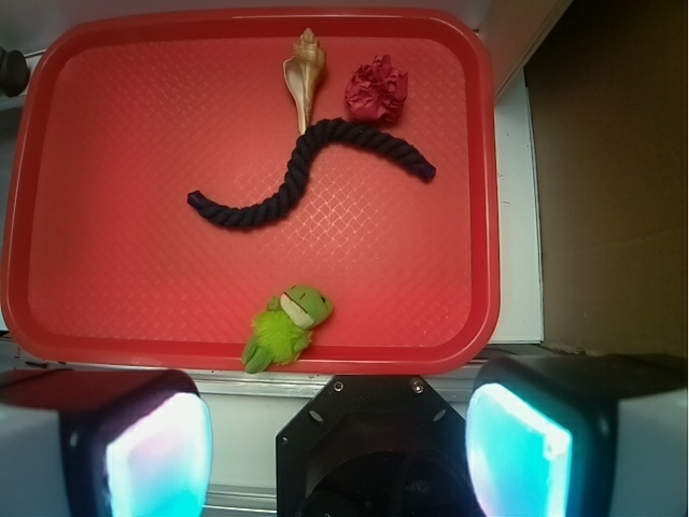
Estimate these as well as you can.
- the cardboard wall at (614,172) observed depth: 7.9 inches.
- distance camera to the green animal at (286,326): 9.9 inches.
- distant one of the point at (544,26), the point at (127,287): The point at (127,287).
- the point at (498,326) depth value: 11.0 inches.
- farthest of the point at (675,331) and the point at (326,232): The point at (326,232).
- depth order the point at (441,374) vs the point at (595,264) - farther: The point at (441,374).
